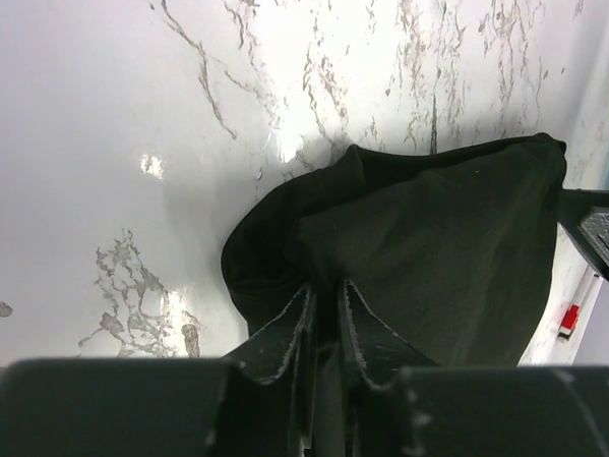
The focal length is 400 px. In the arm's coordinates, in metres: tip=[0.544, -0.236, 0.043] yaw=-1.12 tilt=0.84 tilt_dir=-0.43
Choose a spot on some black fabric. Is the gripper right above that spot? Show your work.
Black fabric: pixel (443, 237)
Going straight down, the gripper lands at: (326, 286)
Gap right in the image ≈ 0.061 m
Gap up in the image ≈ 0.006 m
Image right, in the arm's axes = (cos(yaw), sin(yaw)) = (cos(-1.12), sin(-1.12)) = (0.436, -0.900)
Image up, in the arm's axes = (-sin(yaw), cos(yaw)) = (0.900, 0.436)
Move = gap right × image right + gap up × image up = 0.061 × (0.436, -0.900) + 0.006 × (0.900, 0.436) = (0.032, -0.052) m
New position = tip + move = (0.544, -0.236) + (0.032, -0.052) = (0.576, -0.288) m
Distance to move = √(0.032² + (-0.052)²) = 0.061 m
Lined up (within 0.02 m)? 0.061 ≥ 0.02, so no
